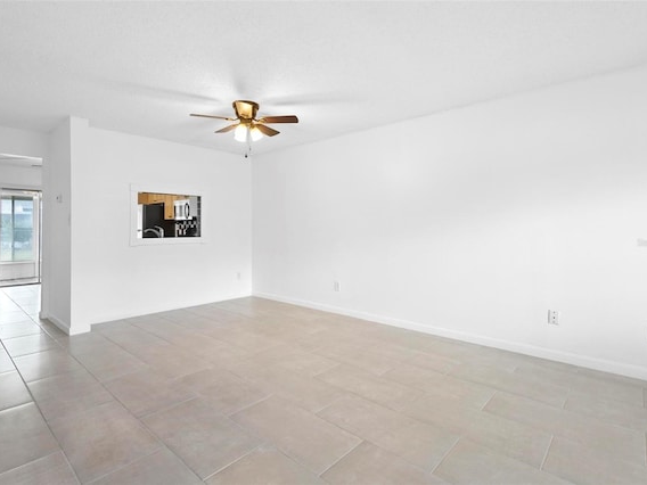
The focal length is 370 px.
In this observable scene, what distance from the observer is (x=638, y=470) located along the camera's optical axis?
194cm

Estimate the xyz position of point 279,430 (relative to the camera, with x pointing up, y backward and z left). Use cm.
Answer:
(-117, -227, 27)

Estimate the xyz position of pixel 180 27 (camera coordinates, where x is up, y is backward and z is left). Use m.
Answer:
(1.37, -2.33, 0.91)

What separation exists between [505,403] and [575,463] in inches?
25.9

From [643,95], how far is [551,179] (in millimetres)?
855

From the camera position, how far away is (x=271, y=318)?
497 cm

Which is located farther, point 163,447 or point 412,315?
point 412,315

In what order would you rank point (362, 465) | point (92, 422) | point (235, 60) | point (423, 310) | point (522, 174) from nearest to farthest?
point (362, 465) < point (92, 422) < point (235, 60) < point (522, 174) < point (423, 310)

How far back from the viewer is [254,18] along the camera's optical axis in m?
2.25

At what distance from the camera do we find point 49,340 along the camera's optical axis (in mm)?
3982

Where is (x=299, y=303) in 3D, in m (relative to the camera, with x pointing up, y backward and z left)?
(-0.95, -5.75, 0.39)

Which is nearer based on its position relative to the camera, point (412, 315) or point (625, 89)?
point (625, 89)

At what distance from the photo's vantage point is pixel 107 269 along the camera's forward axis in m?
4.71

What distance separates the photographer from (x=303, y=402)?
264cm

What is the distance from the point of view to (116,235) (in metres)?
4.80

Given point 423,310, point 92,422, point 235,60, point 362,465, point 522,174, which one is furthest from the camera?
point 423,310

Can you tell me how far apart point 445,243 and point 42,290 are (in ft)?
17.7

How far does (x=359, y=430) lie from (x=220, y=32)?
8.84ft

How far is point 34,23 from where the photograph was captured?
2.25 m

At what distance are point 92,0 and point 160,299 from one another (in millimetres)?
4071

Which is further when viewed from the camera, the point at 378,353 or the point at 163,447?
the point at 378,353

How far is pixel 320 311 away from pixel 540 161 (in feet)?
10.9

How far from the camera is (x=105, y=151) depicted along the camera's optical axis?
4664 millimetres
